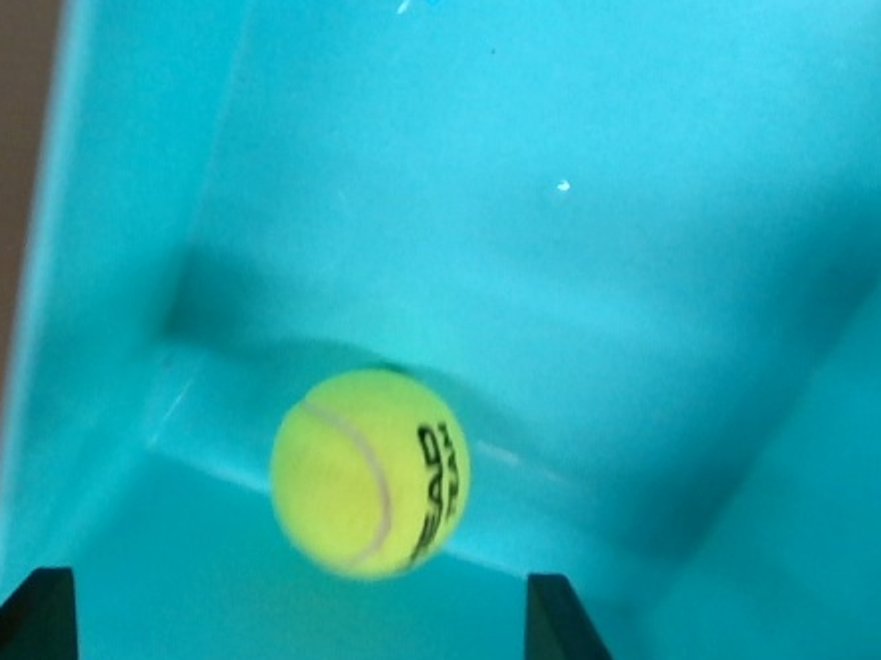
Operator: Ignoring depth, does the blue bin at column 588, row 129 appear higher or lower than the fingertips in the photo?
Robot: higher
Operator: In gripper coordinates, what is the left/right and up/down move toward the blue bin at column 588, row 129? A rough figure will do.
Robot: 82 millimeters right; 106 millimeters up
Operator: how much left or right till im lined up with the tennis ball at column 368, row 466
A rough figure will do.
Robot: 14 millimeters right
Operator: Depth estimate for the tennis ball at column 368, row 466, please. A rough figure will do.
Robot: 231 millimeters
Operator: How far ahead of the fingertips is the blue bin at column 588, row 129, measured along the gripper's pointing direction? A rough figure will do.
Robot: 84 millimeters
